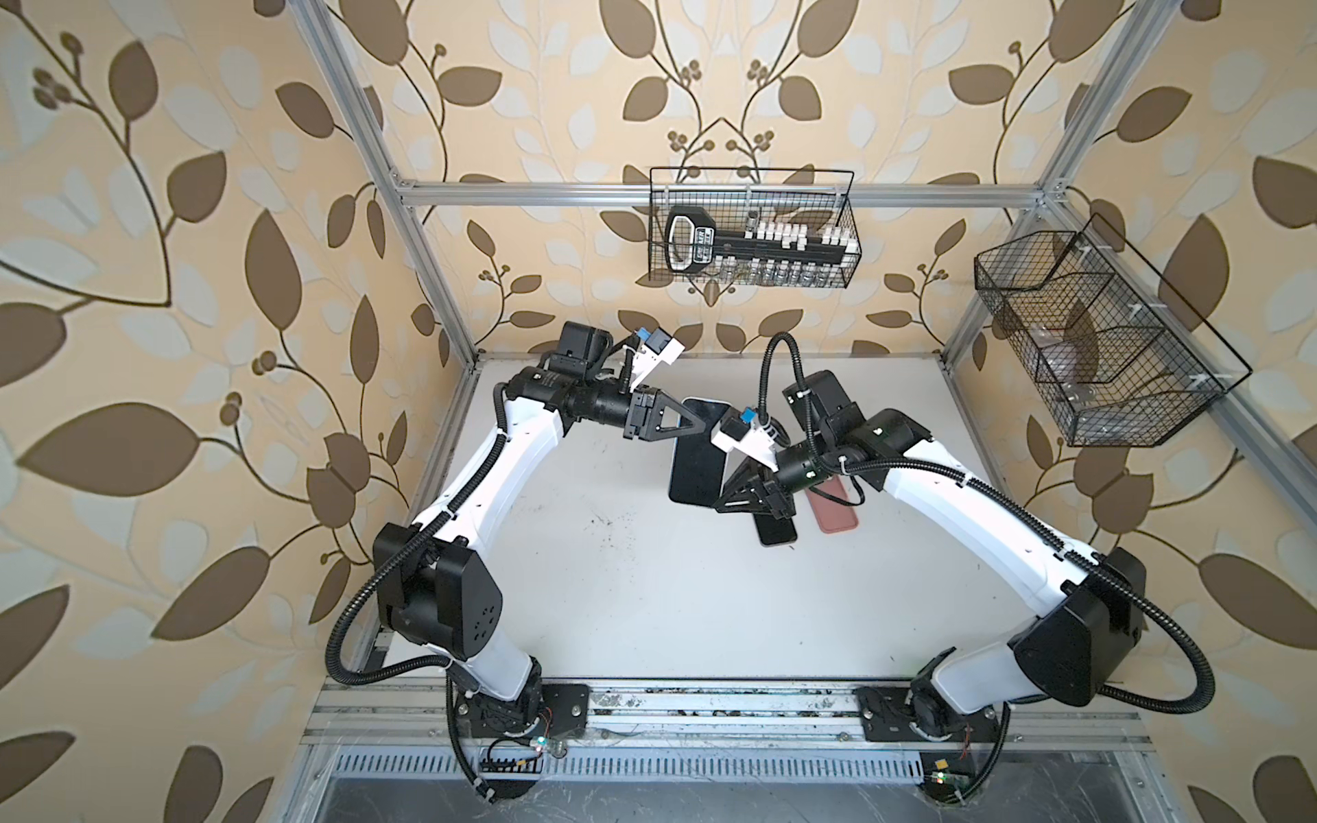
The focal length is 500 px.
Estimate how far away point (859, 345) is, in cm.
124.0
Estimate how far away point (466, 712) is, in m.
0.75
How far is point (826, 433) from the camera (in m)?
0.59
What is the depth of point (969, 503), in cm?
48.7
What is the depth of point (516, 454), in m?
0.51
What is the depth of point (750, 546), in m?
0.92
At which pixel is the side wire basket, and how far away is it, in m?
(1055, 299), 0.878 m
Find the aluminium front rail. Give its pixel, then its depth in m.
(760, 723), 0.748 m
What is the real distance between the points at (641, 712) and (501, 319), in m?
0.87
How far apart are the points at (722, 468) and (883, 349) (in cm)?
75.8
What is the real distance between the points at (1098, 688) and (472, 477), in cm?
58.1
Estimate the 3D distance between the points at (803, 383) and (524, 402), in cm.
32.1
